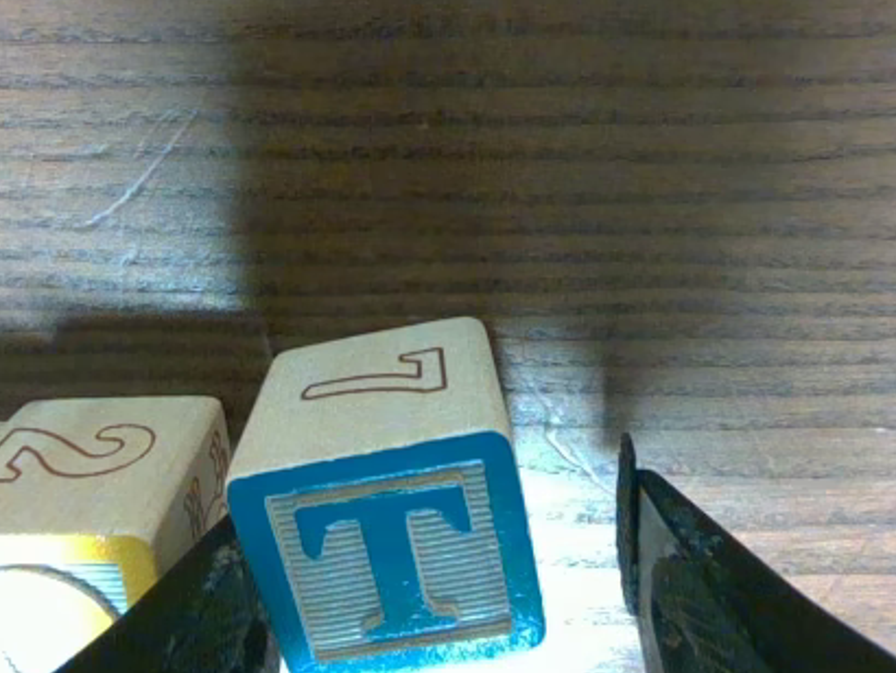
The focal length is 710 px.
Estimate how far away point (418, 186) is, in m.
0.09
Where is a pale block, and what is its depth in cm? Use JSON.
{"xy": [84, 501], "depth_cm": 8.0}
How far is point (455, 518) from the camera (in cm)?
7.7
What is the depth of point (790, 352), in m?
0.10
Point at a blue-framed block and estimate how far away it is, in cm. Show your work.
Location: (385, 532)
Opposite edges: (259, 587), (527, 535)
Apparent span = sqrt((527 - 259)^2 + (587 - 535)^2) = 273 px
Real span ≈ 3.0 cm
Depth = focal length * real span / apparent span = 710 * 3.0 / 273 = 7.8 cm
